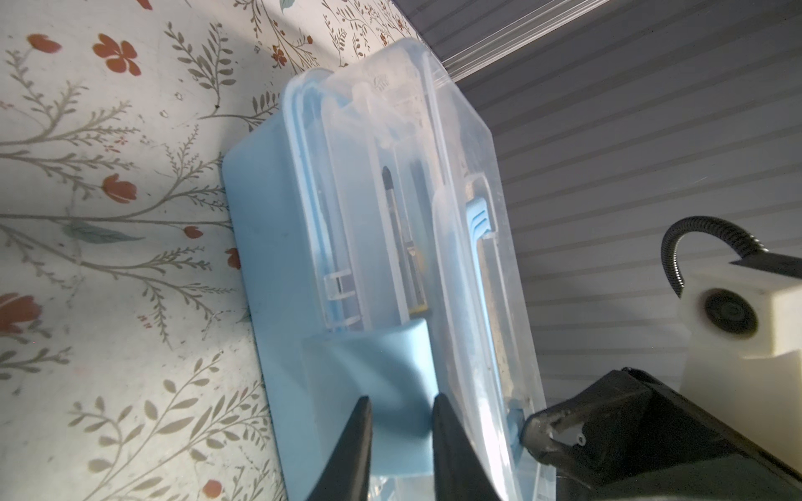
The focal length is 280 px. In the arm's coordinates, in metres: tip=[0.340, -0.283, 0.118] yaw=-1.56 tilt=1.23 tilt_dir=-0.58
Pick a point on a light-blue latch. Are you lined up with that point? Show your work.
Light-blue latch: at (390, 360)
Where the gripper would land if lowered vertically: (391, 413)
Gap right in the picture ≈ -0.003 m
Gap up in the picture ≈ 0.016 m
Picture right, in the arm's axes = (cos(yaw), sin(yaw)) = (cos(-1.56), sin(-1.56)) = (0.011, -1.000)
Picture up, in the arm's axes = (-sin(yaw), cos(yaw)) = (1.000, 0.011)
Move = gap right × picture right + gap up × picture up = -0.003 × (0.011, -1.000) + 0.016 × (1.000, 0.011) = (0.016, 0.003) m
Goal = tip + move = (0.340, -0.283) + (0.016, 0.003) = (0.356, -0.280) m
Distance to move = √(0.016² + 0.003²) = 0.016 m
Lined up (within 0.02 m)? 0.016 < 0.02, so yes
